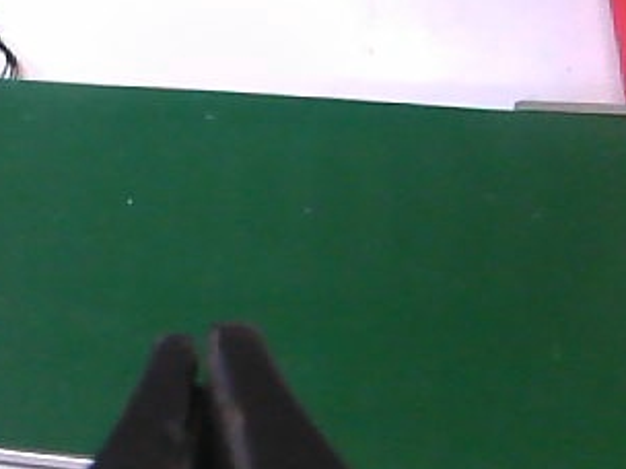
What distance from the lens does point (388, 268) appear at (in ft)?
1.11

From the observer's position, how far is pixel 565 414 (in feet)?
1.02

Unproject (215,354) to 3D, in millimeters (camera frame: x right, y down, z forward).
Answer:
(-10, 13, 106)

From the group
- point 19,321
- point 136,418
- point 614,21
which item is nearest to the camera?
point 136,418

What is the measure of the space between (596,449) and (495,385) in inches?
1.25

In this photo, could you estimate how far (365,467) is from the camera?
11.96 inches

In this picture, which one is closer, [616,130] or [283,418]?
[283,418]

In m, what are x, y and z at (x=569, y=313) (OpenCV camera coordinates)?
(0.079, 0.024, 0.331)

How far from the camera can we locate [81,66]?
0.48 meters

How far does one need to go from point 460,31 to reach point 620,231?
0.18 m

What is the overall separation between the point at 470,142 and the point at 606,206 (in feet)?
0.16

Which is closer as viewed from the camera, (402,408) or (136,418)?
(136,418)

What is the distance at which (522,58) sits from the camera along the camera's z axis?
0.48m

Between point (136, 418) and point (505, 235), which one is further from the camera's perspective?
point (505, 235)

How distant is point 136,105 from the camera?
37.7 cm

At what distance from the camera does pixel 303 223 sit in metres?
0.35

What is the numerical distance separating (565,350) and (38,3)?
32.4 cm

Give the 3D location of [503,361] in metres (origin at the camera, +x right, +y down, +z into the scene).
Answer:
(0.057, 0.038, 0.322)

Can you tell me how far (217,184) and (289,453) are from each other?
0.902 ft

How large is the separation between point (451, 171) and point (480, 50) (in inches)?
5.73

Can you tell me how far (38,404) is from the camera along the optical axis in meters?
0.31

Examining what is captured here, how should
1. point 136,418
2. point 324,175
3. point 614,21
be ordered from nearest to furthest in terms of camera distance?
point 136,418
point 324,175
point 614,21

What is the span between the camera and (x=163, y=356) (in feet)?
0.35
